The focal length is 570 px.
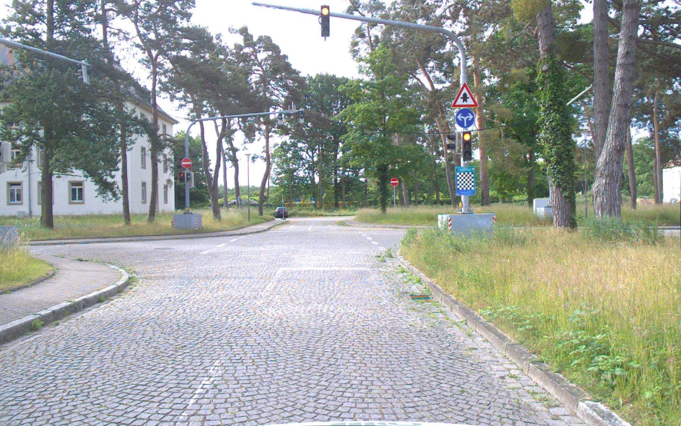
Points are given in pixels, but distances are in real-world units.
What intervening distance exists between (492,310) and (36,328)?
6.16 m

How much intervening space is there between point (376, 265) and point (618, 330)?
10.2 m

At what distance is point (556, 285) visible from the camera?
642 cm

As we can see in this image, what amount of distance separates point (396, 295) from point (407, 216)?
32.1m

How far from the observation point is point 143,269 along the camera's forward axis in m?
15.9

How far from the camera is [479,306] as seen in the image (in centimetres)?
797

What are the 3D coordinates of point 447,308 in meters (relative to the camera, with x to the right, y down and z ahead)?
(1.61, 1.50, 9.12)

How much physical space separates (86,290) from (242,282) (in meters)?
2.89

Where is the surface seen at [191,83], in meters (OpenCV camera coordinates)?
(-9.32, -7.23, 34.51)

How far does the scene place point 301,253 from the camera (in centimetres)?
1818

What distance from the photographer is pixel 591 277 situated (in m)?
6.06

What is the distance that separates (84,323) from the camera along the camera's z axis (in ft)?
26.9

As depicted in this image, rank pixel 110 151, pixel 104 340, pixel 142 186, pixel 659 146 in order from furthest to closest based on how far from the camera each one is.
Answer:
1. pixel 659 146
2. pixel 142 186
3. pixel 110 151
4. pixel 104 340

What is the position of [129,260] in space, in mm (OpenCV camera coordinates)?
(-6991, 1557, 18508)

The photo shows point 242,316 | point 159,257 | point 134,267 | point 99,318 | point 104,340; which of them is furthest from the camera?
point 159,257

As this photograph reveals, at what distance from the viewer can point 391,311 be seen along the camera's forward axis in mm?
8388

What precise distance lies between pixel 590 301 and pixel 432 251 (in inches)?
308

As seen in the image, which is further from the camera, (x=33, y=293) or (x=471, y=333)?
(x=33, y=293)

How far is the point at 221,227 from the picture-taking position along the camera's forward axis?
36625 mm

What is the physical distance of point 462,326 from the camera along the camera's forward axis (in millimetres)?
7689

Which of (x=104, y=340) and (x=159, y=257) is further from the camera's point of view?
(x=159, y=257)

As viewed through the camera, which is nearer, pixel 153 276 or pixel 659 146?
pixel 153 276

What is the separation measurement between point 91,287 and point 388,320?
6429 millimetres
